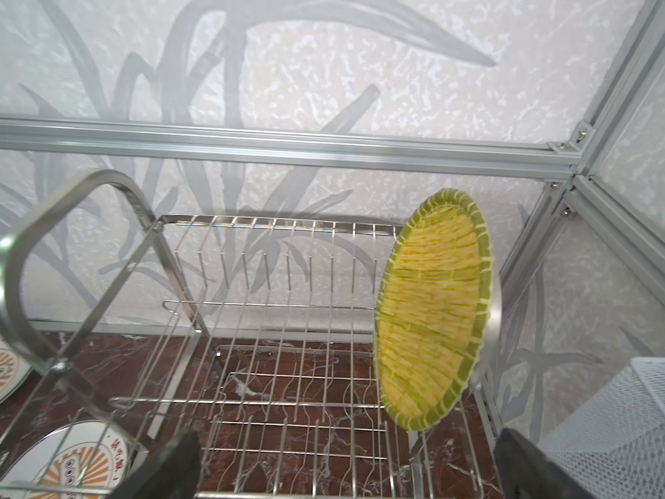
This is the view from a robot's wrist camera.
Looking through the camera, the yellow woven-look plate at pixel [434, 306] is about 24.8 cm away.
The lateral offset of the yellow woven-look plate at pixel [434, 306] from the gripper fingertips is 7.1 cm to the right.
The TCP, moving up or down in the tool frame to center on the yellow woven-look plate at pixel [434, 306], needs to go 4.8 cm down.
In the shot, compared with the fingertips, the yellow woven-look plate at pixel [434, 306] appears higher.
